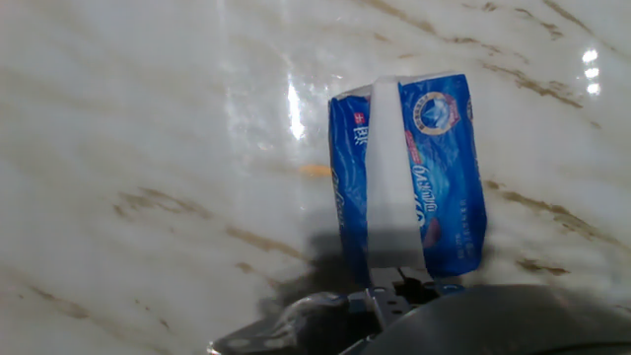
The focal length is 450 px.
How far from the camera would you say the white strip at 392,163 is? 30.9 centimetres.
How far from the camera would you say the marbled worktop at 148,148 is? 34.6 centimetres.
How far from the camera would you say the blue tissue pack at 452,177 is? 31.2 centimetres.
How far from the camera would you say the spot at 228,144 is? 34.9 centimetres.
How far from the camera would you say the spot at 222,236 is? 35.0 centimetres.
